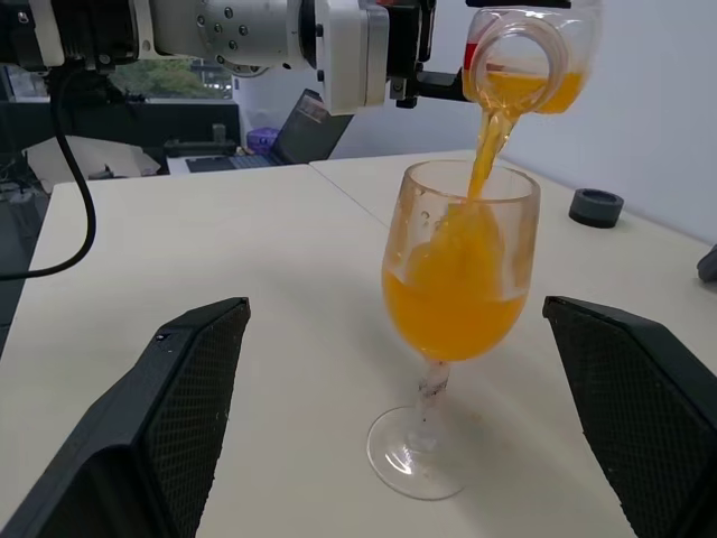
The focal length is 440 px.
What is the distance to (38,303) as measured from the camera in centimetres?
37.8

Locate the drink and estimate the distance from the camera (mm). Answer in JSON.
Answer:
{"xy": [453, 286], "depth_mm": 197}

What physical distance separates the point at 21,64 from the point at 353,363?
281 millimetres

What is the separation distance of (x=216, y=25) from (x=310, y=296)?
0.230m

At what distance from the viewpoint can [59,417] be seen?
0.277 m

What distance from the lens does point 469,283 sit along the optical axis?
0.644 feet

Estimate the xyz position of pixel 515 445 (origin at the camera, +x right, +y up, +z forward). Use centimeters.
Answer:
(10.3, -11.2, 27.9)

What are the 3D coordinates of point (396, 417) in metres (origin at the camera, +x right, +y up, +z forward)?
(0.028, -0.098, 0.293)

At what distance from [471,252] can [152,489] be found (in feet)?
0.518

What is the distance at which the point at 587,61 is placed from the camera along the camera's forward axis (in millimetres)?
198

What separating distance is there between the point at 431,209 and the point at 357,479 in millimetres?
162

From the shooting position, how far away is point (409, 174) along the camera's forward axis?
8.01 inches

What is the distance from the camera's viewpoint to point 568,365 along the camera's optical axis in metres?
0.094

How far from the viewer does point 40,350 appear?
0.329 meters

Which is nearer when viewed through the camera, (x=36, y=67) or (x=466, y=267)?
(x=466, y=267)

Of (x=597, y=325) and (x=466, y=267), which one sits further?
(x=466, y=267)

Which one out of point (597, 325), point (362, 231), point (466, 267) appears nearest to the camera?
point (597, 325)

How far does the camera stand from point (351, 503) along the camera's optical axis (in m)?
0.239
